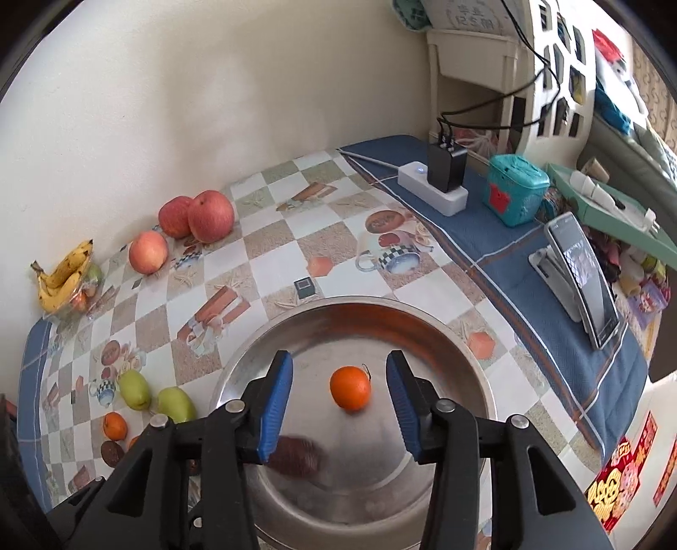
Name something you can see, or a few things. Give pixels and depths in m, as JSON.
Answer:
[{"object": "white power strip", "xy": [428, 190], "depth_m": 0.341}, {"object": "steel bowl", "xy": [478, 372], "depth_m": 0.180}, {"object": "stand", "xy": [554, 283], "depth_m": 0.243}, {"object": "teal box", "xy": [514, 195], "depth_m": 0.274}, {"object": "blurred dark brown fruit", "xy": [296, 457], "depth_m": 0.190}]

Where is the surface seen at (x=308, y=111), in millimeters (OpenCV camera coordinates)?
(-57, -356, 424)

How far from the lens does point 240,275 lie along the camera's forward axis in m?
0.309

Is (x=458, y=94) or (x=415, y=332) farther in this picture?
(x=458, y=94)

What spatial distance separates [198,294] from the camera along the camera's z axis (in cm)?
30.4

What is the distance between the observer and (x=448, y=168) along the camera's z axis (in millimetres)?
291

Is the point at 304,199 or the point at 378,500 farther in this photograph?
the point at 304,199

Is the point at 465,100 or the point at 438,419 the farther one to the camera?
the point at 465,100

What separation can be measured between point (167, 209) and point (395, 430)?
0.454 metres

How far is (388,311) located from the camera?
0.231m

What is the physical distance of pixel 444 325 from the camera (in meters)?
0.210

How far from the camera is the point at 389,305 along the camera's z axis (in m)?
0.230

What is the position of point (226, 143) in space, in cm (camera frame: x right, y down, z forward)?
(-21.2, -28.1, 40.7)

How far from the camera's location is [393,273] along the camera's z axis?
0.947 ft

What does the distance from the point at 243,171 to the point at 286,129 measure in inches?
4.75

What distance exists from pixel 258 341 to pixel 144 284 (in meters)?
0.273

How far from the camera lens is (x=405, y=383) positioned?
3.60 inches

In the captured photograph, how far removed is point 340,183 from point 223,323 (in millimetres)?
291
